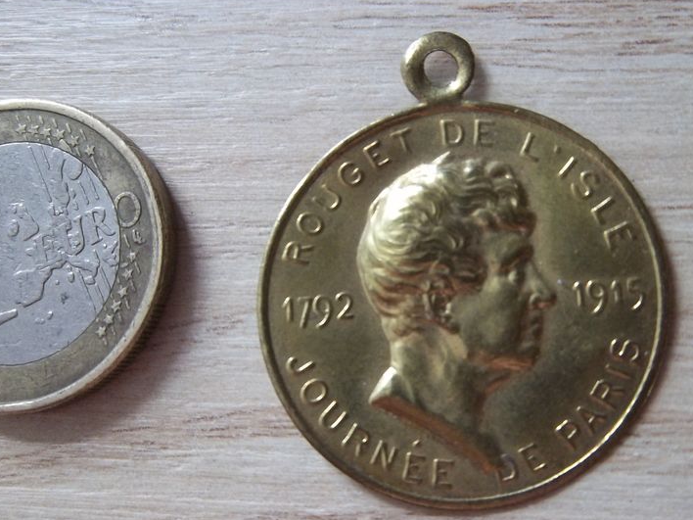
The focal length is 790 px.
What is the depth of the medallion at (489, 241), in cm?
5.5
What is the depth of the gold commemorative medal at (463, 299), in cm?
5.5
